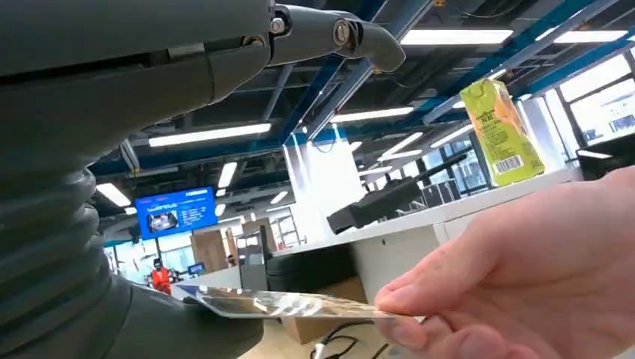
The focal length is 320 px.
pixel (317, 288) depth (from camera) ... 0.90 metres.
